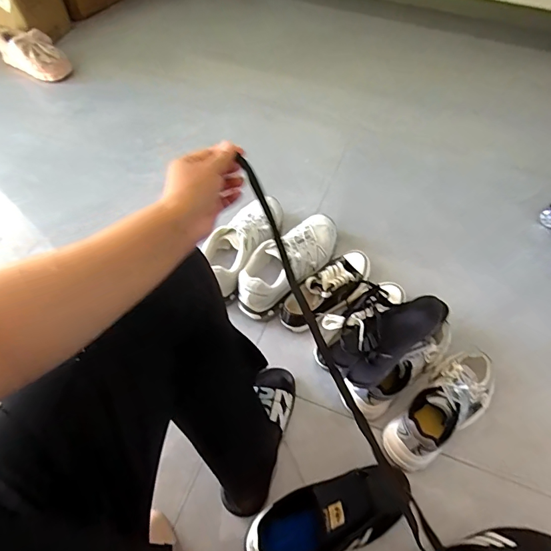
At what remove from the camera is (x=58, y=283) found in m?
0.356

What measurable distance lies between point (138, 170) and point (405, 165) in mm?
872

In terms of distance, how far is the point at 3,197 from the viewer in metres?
1.565

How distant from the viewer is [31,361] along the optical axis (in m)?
0.359

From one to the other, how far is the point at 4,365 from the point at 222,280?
1.821 feet

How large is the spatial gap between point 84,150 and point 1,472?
1265 mm

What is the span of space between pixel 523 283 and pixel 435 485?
1.867 feet

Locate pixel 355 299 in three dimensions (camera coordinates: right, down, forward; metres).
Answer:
(0.177, 0.053, 0.915)

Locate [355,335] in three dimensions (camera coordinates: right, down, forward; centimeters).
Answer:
(15.6, 11.5, 81.2)

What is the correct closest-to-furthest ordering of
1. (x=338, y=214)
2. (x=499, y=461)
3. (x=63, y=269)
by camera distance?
(x=63, y=269), (x=499, y=461), (x=338, y=214)

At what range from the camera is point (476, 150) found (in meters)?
1.310

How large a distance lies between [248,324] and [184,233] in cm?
54.0

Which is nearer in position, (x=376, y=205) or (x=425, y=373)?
(x=425, y=373)

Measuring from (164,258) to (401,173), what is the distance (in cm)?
97.8

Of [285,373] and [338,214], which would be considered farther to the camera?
[338,214]

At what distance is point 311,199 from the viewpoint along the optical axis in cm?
114.0

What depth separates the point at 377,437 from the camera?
0.791 metres

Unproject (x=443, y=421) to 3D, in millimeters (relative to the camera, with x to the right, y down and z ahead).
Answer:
(293, 254, 728)

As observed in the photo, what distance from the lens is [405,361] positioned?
0.755m

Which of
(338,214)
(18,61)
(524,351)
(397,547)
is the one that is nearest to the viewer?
(397,547)

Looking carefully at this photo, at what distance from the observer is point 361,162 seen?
1186 mm

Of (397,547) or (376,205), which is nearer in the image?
(397,547)

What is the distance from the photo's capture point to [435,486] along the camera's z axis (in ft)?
2.438
